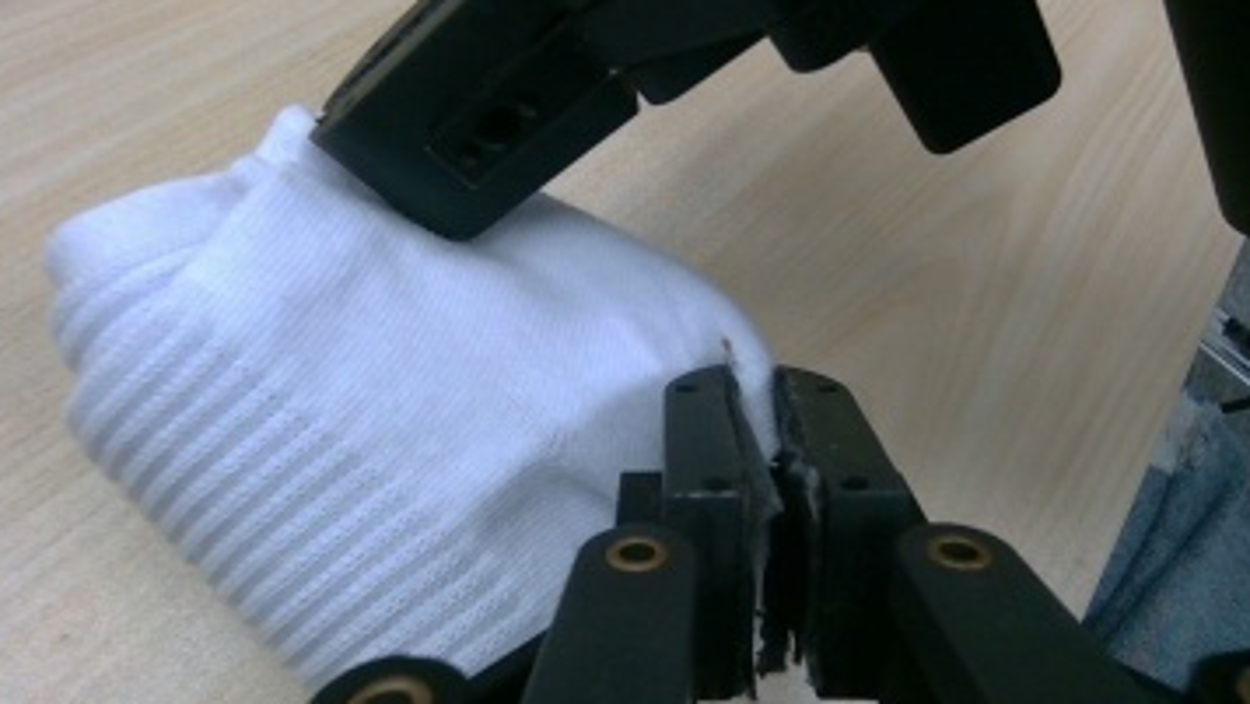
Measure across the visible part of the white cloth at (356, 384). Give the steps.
True size ≈ 6.3 cm
Edges: (169, 532), (576, 211)
Apparent size = √((576 − 169)² + (532 − 211)²) = 518 px
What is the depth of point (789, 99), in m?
0.19
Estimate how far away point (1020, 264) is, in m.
0.19
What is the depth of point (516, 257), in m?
0.09
